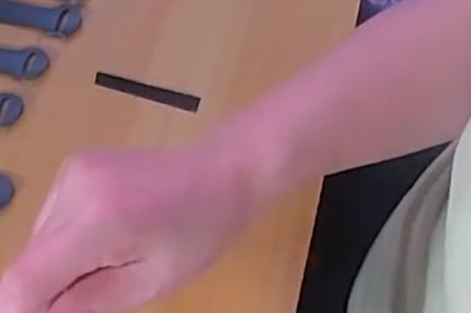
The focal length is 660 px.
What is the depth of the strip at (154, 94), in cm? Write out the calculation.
Edge pixels: (94, 78), (199, 105)
True size ≈ 7.0 cm
Size in the image = √((199 - 94)² + (105 - 78)²) = 108 px
Distance from the camera = focal length × true size / size in the image = 660 × 7.0 / 108 = 42.8 cm
